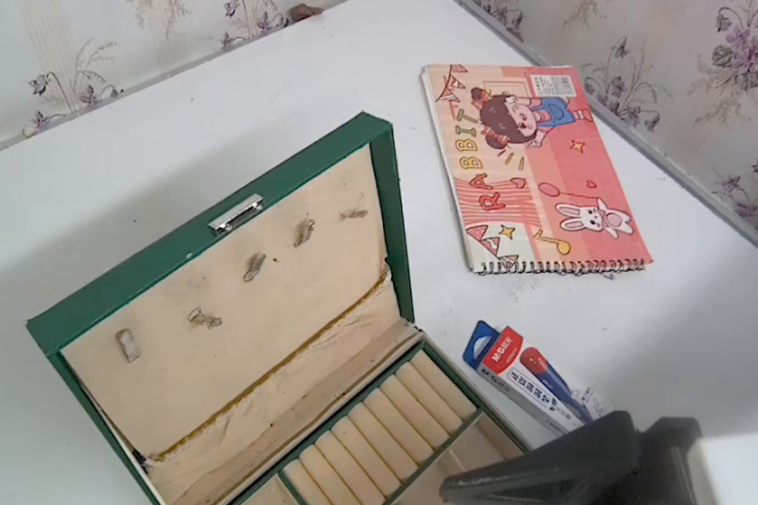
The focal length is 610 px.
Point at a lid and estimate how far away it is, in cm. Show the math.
Pixel: (191, 321)
Edges: (87, 399), (399, 207)
Size in the image = sqrt((399 - 87)^2 + (399 - 207)^2) = 366 px
Actual size ≈ 22.4 cm
Depth = focal length * actual size / size in the image = 610 * 22.4 / 366 = 37.3 cm
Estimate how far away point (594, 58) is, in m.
0.810
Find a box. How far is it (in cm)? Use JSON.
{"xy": [288, 418], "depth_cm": 44.3}
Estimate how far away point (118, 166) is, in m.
0.601
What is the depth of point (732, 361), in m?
0.587
